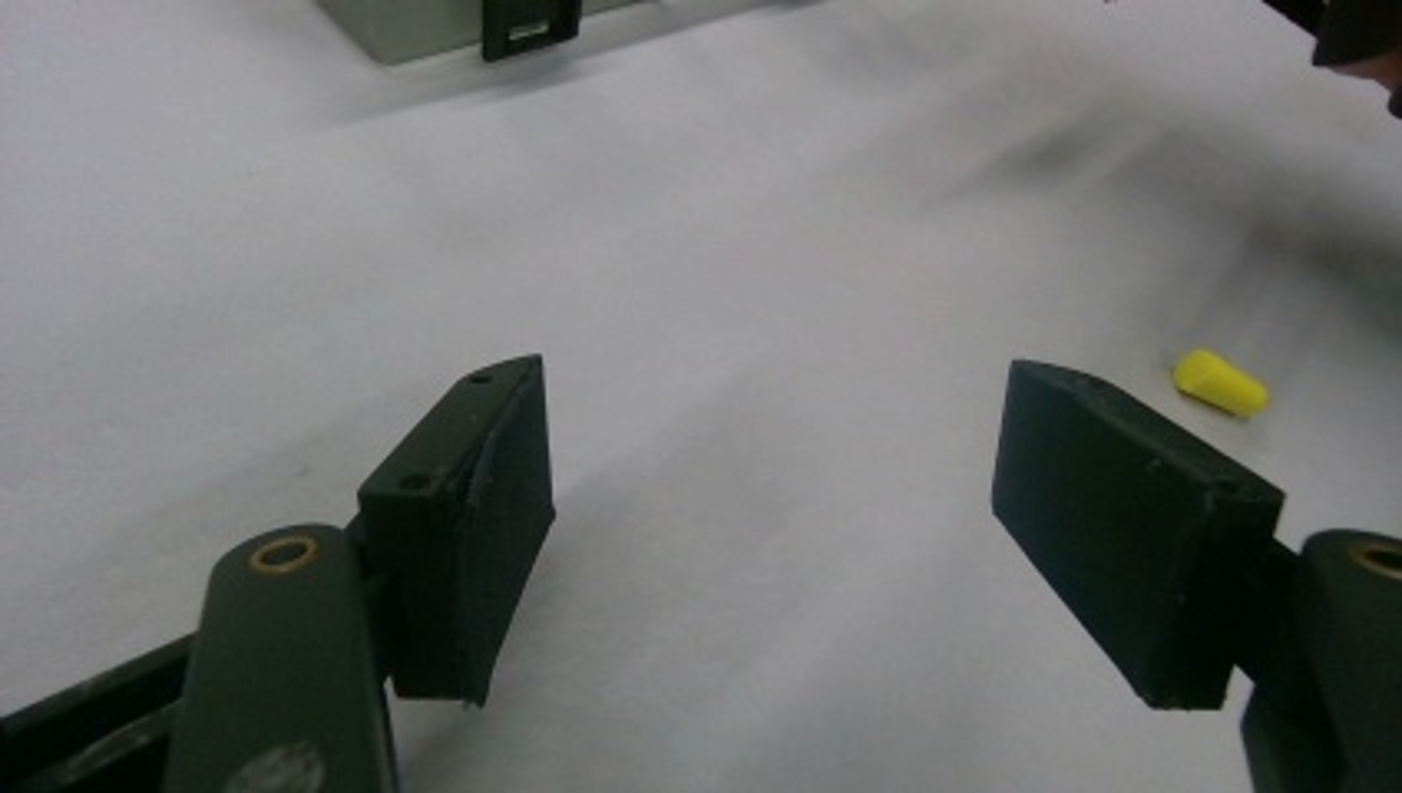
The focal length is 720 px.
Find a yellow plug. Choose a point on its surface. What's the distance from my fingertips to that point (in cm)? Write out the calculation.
Where the fingertips would meet: pixel (766, 437), depth ≈ 11.2 cm
Yellow plug: pixel (1218, 384), depth ≈ 19.5 cm
Ahead = object depth - fingertip depth = 19.5 - 11.2 = 8.3 cm
Right of the fingertips ≈ 13.2 cm
Down from the fingertips ≈ -0.9 cm
Distance = sqrt(ahead^2 + right^2 + down^2) = sqrt(8.3^2 + 13.2^2 + (-0.9)^2) = 15.6 cm
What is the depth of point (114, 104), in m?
0.14
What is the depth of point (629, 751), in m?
0.11
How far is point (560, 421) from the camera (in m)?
0.14
